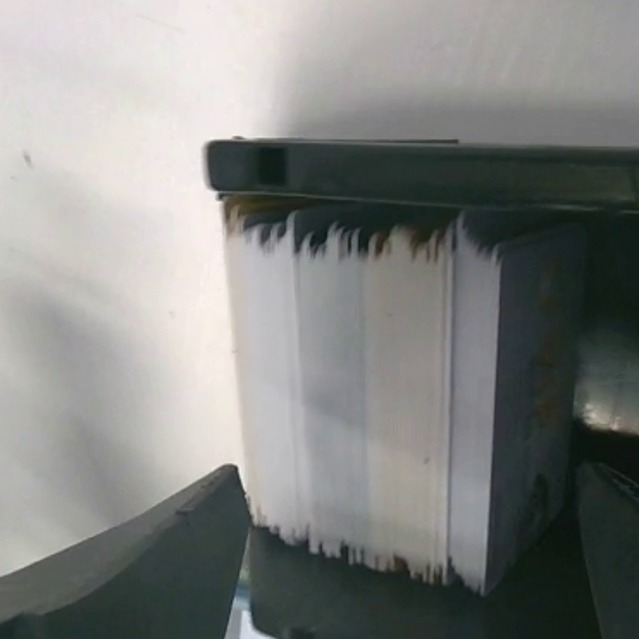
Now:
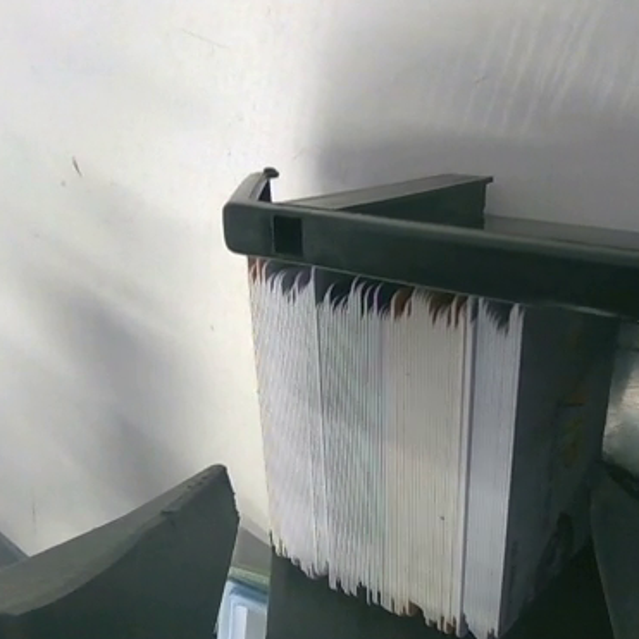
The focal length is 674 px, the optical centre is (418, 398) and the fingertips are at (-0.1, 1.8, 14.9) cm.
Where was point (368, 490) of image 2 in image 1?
[349, 441]
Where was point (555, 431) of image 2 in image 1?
[529, 387]
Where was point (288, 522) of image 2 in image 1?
[267, 488]
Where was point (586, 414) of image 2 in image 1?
[556, 378]
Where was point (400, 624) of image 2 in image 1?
[384, 580]
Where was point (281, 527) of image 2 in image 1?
[260, 495]
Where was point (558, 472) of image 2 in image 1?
[534, 432]
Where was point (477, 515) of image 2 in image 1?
[462, 455]
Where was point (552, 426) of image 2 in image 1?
[526, 380]
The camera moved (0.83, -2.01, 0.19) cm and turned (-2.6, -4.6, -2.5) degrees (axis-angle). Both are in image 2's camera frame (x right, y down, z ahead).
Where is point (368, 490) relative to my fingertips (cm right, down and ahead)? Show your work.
In image 1: (349, 441)
Lens distortion: small
With the camera's turn undone = (349, 441) rotated by (2.6, 4.6, 2.5) degrees = (402, 408)
Disparity in y = 408 − 490 = -82 px
Pixels from centre = 408 − 398 = 10 px
Depth = (focal length × move down − pixels from centre × move ahead) / disparity = (674 × (-2.01) − 10 × 0.19) / (-82) = (-1354.74 − 1.9) / (-82) = -1356.64 / (-82) = 16.5 cm
Right of the camera = (x − centre x) × depth / focal length = (368 − 418) × 16.5 / 674 = -1.2 cm
Down from the camera = (y − centre y) × depth / focal length = (490 − 398) × 16.5 / 674 = 2.3 cm
From the fingertips = (right, down, depth) − fingertips = (-1.2, 2.3, 16.5) − (-0.1, 1.8, 14.9) = (-1.1, 0.5, 1.6) cm
Between the fingers? maybe
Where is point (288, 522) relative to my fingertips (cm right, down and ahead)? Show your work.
In image 1: (267, 488)
Lens distortion: small
With the camera's turn undone = (267, 488) rotated by (2.6, 4.6, 2.5) degrees = (320, 451)
Disparity in y = 451 − 522 = -71 px
Pixels from centre = 451 − 398 = 53 px
Depth = (focal length × move down − pixels from centre × move ahead) / disparity = (674 × (-2.01) − 53 × 0.19) / (-71) = (-1354.74 − 10.07) / (-71) = -1364.81 / (-71) = 19.2 cm
Right of the camera = (x − centre x) × depth / focal length = (288 − 418) × 19.2 / 674 = -3.7 cm
Down from the camera = (y − centre y) × depth / focal length = (522 − 398) × 19.2 / 674 = 3.5 cm
From the fingertips = (right, down, depth) − fingertips = (-3.7, 3.5, 19.2) − (-0.1, 1.8, 14.9) = (-3.6, 1.7, 4.3) cm
Between the fingers? no
